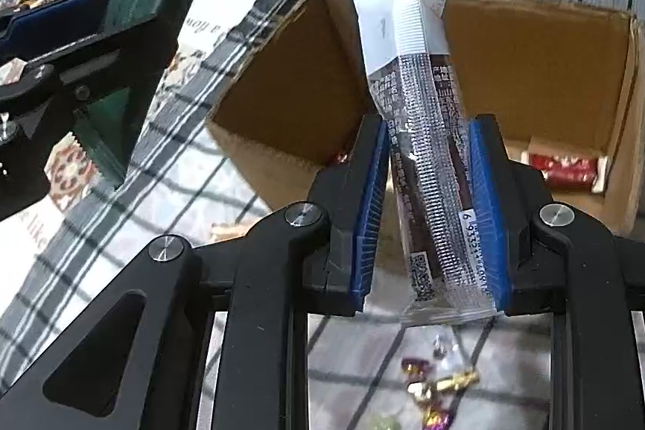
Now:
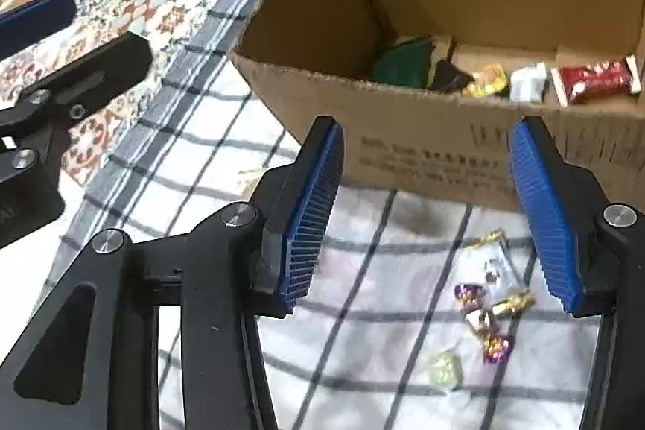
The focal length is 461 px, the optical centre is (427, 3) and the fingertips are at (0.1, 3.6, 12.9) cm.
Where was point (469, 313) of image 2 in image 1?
[413, 385]
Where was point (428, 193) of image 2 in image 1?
[389, 267]
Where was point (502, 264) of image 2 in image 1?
[450, 343]
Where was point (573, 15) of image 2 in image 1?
[546, 109]
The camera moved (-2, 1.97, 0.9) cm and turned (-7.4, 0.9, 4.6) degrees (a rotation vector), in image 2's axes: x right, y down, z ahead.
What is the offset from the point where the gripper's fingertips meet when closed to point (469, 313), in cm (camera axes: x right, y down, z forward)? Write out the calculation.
Same point in image 1: (413, 385)
Lens distortion: too large to triangulate
Depth by eye ~ 23.5 cm
Right of the camera ~ 2.6 cm
Down from the camera ~ 19.0 cm
From the fingertips = (right, down, depth) - fingertips = (2.6, 19.0, 23.5) - (0.1, 3.6, 12.9) = (2.5, 15.4, 10.6) cm
If I closed now, would that point be between the fingertips? no
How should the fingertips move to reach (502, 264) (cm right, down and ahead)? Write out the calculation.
Same point in image 1: (450, 343)
Lens distortion: large, but it has little effect on this depth
With the camera's turn undone = (450, 343) rotated by (7.4, -0.9, -4.6) degrees = (464, 256)
Parallax in x = 464 - 502 = -38 px
Pixels from centre = 464 - 427 = 37 px
Depth = (focal length * move right - pixels from centre * move ahead) / parallax = (461 * (-2) - 37 * 0.9) / (-38) = (-922 - 33.3) / (-38) = -955.3 / (-38) = 25.1 cm
Right of the camera ~ 4.6 cm
Down from the camera ~ 16.2 cm
From the fingertips = (right, down, depth) - fingertips = (4.6, 16.2, 25.1) - (0.1, 3.6, 12.9) = (4.5, 12.6, 12.2) cm
If I closed now, would that point be between the fingertips? no
